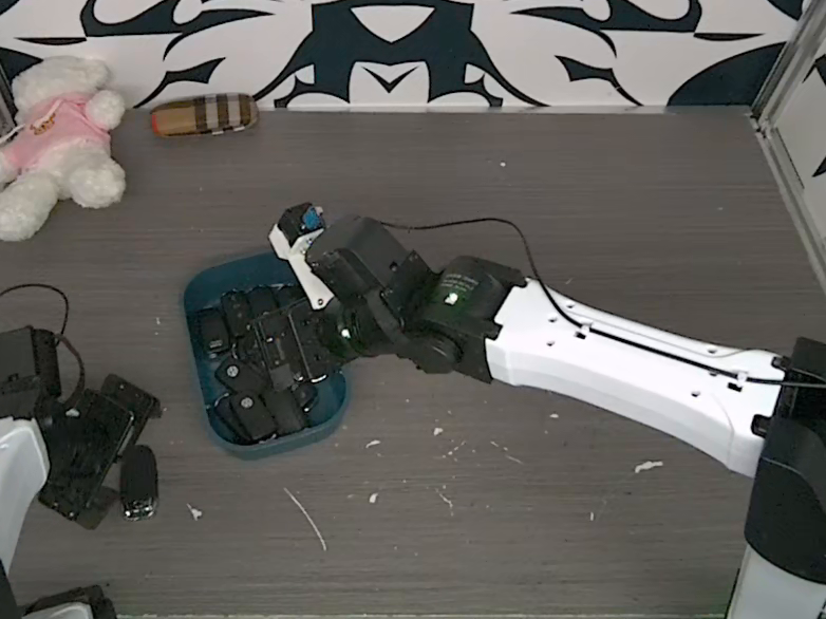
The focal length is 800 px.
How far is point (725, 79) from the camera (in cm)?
123.4
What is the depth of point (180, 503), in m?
0.862
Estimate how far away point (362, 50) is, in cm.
118.1
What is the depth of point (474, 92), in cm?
124.0
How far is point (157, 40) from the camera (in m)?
1.148
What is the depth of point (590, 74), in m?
1.212
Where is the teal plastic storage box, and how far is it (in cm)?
(211, 278), 96.7 cm
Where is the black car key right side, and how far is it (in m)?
(314, 361), 0.693 m
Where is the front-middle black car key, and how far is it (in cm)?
(216, 332), 96.2 cm
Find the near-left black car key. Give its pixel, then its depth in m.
(138, 483), 0.864 m
